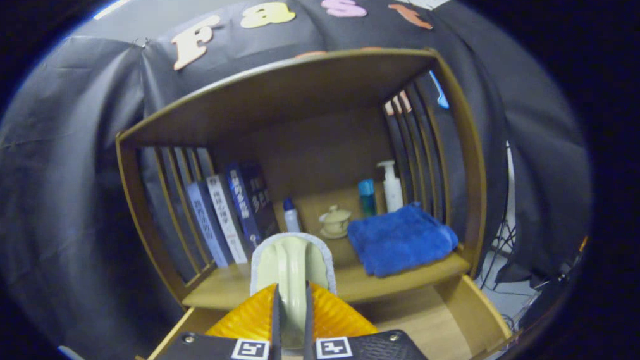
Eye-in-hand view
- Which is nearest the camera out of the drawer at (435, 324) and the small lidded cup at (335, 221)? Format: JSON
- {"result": "drawer"}
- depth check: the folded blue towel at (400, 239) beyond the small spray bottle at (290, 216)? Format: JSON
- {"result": false}
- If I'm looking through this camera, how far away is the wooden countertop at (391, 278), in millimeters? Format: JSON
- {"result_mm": 288}
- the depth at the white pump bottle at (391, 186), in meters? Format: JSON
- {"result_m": 0.515}
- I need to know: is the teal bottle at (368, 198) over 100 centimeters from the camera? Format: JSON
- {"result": false}
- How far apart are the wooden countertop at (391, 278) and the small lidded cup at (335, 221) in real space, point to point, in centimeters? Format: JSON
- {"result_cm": 22.7}
